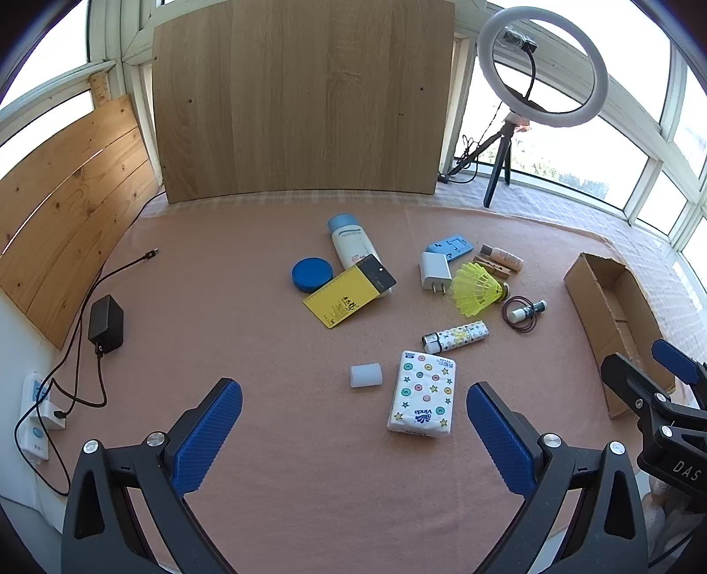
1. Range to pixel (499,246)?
40.9 centimetres.
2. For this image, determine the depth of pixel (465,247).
39.1 centimetres.
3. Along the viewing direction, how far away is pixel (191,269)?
34.2 centimetres.
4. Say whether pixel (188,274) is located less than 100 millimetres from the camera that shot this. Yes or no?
No.
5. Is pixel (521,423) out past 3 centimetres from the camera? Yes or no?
Yes.
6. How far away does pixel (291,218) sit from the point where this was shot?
42.0 centimetres.
